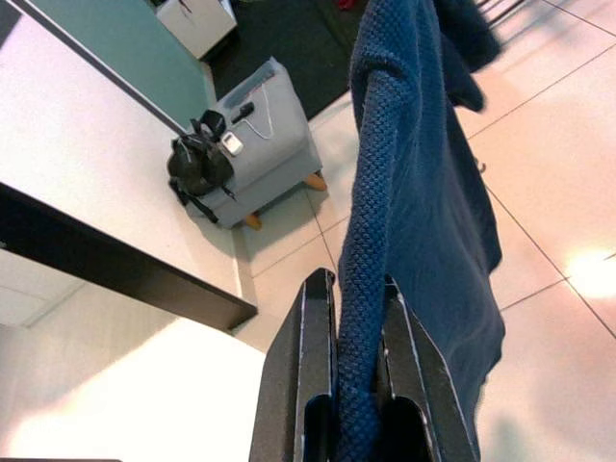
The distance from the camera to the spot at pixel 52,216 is 869 millimeters.
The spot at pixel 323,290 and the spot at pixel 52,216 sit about 974 millimeters from each other.
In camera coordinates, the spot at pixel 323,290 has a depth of 88 millimeters.
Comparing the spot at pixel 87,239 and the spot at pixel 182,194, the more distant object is the spot at pixel 182,194.
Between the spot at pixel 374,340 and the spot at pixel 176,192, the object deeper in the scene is the spot at pixel 176,192.
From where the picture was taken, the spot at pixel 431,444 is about 61 millimeters away.
